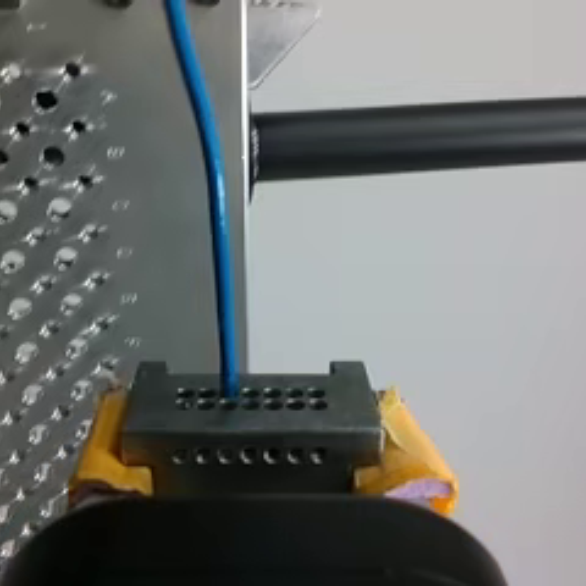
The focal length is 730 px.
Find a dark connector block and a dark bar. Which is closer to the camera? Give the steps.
Dark connector block: pixel (282, 440), depth ~ 11.5 cm
Dark bar: pixel (401, 140), depth ~ 32.3 cm
Compare the depths: 11.5 < 32.3
Answer: dark connector block
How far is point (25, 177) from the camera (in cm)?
27.3
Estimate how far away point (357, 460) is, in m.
0.116
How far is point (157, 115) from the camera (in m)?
0.273
